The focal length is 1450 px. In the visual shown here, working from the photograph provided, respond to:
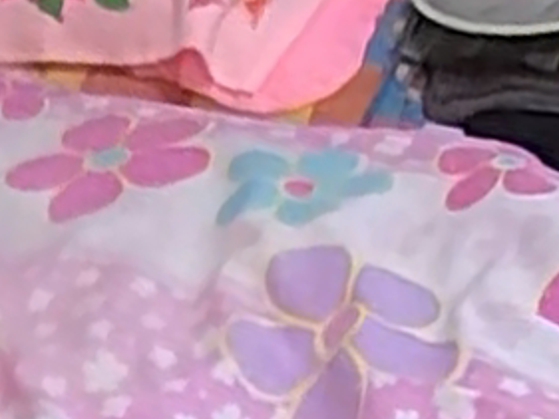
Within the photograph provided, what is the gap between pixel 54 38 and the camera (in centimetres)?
169.9

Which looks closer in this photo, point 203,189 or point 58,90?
point 203,189

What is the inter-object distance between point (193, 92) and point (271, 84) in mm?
94

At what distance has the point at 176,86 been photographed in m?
1.59

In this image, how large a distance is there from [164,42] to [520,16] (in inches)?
15.24

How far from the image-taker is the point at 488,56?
1.60m

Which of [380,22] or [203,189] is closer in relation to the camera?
[203,189]

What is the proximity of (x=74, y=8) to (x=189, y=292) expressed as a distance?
61.2 cm

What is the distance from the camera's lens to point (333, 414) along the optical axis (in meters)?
1.03

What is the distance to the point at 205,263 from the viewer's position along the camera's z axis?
1194 millimetres

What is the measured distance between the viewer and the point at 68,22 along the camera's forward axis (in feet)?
5.53

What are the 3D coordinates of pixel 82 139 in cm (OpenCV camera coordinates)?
(-20.3, -7.2, 148.2)

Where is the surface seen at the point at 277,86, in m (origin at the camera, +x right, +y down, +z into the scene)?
(-0.003, -0.129, 1.519)

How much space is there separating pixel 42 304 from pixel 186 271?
4.82 inches

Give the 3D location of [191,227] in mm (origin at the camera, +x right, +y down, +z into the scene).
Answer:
(-76, 15, 1253)

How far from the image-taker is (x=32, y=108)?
1.58 m

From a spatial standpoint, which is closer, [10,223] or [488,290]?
[488,290]

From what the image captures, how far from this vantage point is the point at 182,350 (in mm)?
1106

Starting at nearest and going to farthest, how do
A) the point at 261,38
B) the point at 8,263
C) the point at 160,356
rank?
the point at 160,356, the point at 8,263, the point at 261,38

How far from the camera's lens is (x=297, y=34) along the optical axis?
5.109ft

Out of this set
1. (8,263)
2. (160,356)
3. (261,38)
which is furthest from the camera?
(261,38)

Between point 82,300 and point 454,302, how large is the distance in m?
0.29

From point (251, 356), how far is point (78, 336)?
5.24 inches
